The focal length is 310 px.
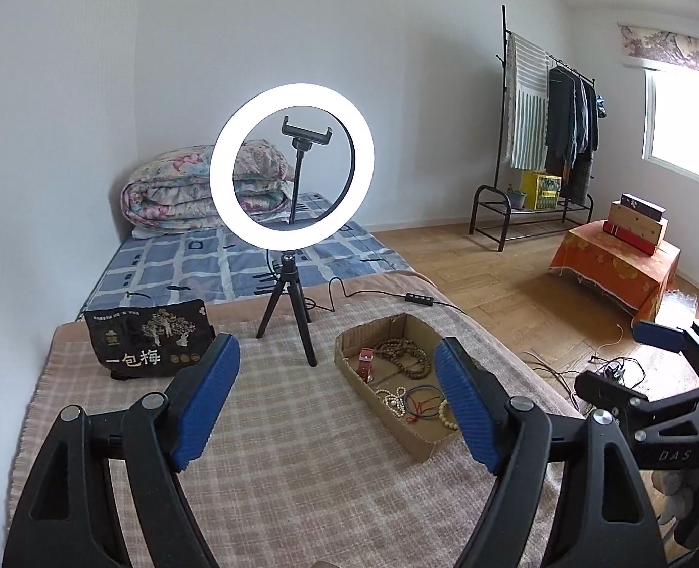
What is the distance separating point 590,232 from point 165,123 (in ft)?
8.09

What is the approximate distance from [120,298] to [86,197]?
1.222 ft

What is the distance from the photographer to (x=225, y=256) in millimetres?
966

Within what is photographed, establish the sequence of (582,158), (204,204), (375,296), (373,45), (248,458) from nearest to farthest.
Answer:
(248,458)
(375,296)
(204,204)
(373,45)
(582,158)

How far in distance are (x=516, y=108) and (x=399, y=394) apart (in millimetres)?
1971

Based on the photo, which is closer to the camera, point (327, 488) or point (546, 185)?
point (327, 488)

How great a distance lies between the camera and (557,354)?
1.03 m

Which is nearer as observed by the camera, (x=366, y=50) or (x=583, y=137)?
(x=366, y=50)

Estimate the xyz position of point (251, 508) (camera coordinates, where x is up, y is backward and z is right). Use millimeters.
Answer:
(-289, -306, -117)

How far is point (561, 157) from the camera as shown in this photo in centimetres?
196.3

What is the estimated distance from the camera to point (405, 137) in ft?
6.01

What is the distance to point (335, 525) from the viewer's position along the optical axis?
29.8 centimetres

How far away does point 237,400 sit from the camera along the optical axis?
1.523 feet

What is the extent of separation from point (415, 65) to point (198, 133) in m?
1.39

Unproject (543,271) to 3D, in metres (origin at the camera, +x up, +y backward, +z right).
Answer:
(0.055, -1.663, 1.199)

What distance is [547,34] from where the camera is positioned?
5.513 ft

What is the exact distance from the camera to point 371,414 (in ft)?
1.51
